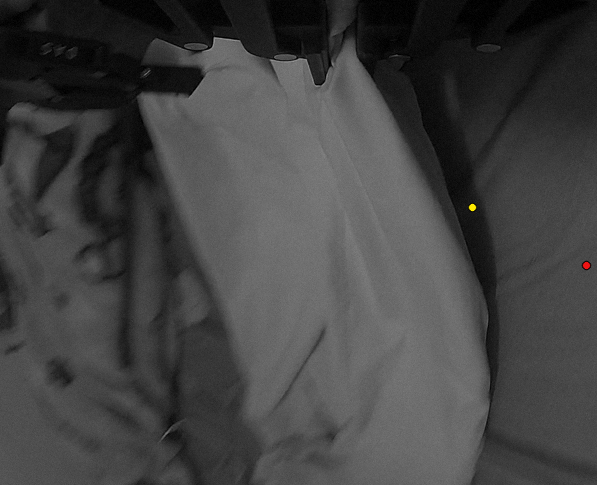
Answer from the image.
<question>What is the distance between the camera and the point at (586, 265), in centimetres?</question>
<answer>roughly 20.2 cm</answer>
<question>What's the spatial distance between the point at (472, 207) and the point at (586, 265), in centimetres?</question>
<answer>roughly 8.2 cm</answer>
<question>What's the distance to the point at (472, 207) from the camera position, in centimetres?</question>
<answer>roughly 23.5 cm</answer>
